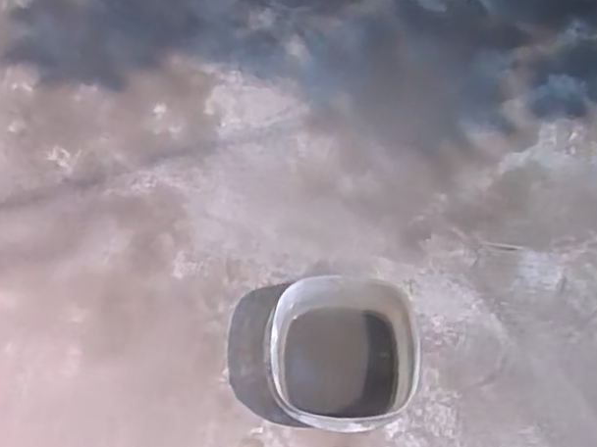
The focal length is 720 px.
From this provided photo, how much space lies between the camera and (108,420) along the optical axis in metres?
0.807

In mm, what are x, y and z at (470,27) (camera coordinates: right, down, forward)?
(250, -285, 1052)

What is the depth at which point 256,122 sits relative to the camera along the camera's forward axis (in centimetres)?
97.7

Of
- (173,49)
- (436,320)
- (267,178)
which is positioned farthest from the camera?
(173,49)

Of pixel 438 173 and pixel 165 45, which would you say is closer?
pixel 438 173

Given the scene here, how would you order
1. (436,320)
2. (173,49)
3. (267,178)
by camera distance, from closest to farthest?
(436,320), (267,178), (173,49)

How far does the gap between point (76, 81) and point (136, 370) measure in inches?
16.64

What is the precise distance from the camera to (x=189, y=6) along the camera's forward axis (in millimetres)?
1109

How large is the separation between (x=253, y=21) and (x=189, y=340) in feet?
1.706

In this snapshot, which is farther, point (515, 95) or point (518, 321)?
point (515, 95)

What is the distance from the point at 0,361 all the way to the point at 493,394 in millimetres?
570

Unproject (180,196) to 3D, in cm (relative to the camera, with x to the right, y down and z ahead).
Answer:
(-15.2, -3.5, 92.4)

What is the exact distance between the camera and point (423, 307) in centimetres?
86.5

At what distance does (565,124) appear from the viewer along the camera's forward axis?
0.975 m

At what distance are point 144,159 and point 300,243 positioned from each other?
0.785ft

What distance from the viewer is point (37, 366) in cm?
83.2

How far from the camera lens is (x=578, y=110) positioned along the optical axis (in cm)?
98.7

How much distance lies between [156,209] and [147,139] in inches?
4.43

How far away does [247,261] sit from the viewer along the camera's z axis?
895 millimetres

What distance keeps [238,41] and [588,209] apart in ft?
1.807

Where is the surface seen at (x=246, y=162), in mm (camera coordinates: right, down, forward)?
(-68, -81, 958)

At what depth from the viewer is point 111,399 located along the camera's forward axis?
2.673 feet

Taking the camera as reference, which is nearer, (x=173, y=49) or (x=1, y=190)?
(x=1, y=190)
